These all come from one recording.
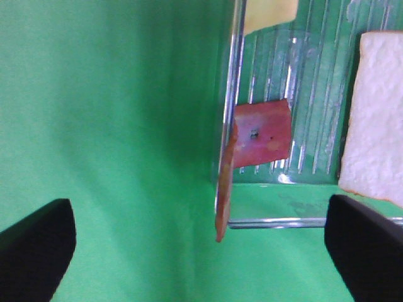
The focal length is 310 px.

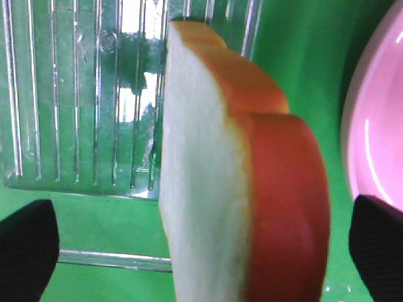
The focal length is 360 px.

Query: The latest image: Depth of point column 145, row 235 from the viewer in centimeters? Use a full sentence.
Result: Measured from the camera, point column 145, row 235 is 24.1 cm away.
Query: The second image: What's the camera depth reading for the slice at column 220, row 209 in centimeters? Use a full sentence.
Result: The distance from the camera to the slice at column 220, row 209 is 9.0 cm.
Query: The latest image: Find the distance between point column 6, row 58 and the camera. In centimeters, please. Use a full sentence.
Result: Measured from the camera, point column 6, row 58 is 18.9 cm away.
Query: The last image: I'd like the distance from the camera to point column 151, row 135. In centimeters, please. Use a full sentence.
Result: The distance from the camera to point column 151, row 135 is 20.7 cm.
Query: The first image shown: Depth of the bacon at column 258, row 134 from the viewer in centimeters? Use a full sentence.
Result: From the lens, the bacon at column 258, row 134 is about 21.3 cm away.
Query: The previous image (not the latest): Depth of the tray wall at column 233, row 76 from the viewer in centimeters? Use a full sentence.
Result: Relative to the camera, the tray wall at column 233, row 76 sits at a depth of 15.8 cm.
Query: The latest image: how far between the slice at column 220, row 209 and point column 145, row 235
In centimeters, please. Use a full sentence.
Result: The distance separating the slice at column 220, row 209 and point column 145, row 235 is roughly 16.1 cm.
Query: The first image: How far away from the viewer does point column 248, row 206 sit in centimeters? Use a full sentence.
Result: Point column 248, row 206 sits 19.2 cm from the camera.
